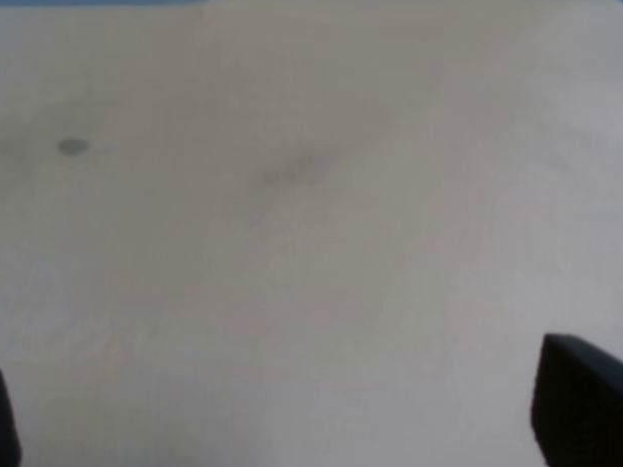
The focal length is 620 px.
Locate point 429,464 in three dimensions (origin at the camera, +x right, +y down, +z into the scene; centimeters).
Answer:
(6.8, 13.3, 35.7)

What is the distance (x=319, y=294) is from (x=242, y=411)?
0.10 meters

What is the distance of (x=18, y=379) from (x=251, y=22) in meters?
0.38

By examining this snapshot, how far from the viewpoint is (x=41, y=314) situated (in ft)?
1.37

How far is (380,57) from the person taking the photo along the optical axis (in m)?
0.57

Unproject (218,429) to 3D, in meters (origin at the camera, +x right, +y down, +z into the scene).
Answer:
(-0.056, 0.117, 0.371)

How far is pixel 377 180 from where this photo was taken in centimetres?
48.5

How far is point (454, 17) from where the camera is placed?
60.6 cm

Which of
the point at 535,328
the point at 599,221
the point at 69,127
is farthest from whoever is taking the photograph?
the point at 69,127

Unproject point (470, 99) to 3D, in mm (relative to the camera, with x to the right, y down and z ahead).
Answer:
(137, -115, 538)

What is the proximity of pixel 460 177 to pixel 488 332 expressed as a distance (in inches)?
5.29

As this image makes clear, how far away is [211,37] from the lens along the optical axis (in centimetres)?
59.1

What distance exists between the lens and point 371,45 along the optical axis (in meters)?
0.58

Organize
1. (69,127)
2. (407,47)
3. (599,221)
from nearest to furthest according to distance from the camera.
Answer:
(599,221) < (69,127) < (407,47)

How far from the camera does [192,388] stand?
0.39m

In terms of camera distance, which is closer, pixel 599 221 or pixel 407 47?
pixel 599 221

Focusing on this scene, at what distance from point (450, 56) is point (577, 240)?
0.713 ft

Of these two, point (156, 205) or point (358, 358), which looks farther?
point (156, 205)

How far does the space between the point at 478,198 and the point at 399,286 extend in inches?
4.03

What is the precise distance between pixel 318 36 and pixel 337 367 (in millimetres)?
334

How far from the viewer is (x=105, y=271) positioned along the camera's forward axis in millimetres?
438

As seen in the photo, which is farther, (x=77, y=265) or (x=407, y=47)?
(x=407, y=47)

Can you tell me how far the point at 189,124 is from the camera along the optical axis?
1.720ft
